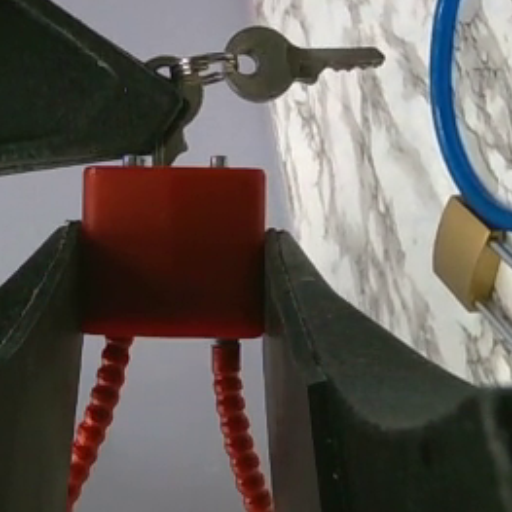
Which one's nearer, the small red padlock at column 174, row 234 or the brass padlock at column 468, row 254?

the small red padlock

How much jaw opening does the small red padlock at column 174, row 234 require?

1.3 inches

